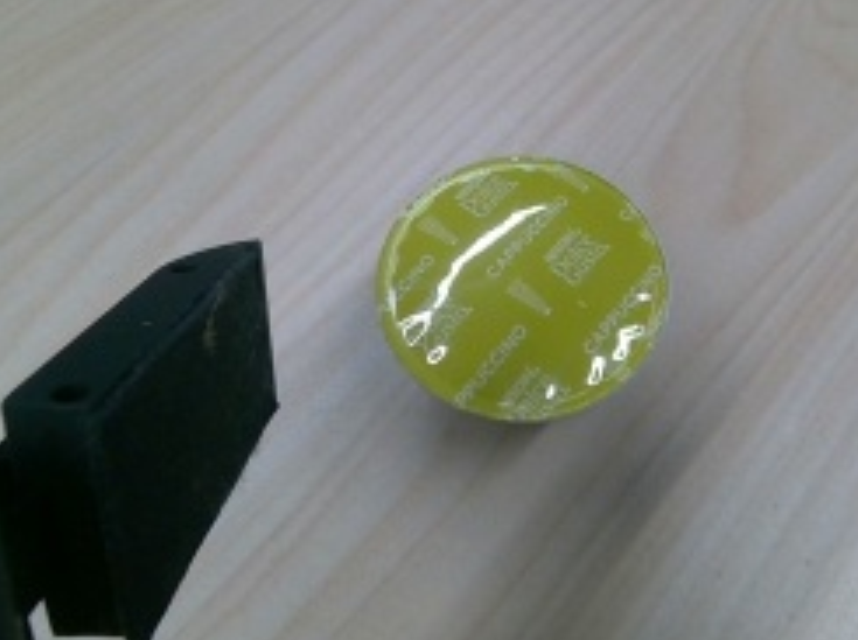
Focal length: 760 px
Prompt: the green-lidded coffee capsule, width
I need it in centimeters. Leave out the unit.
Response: 5.2

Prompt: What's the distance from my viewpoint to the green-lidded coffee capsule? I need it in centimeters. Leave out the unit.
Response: 13.9

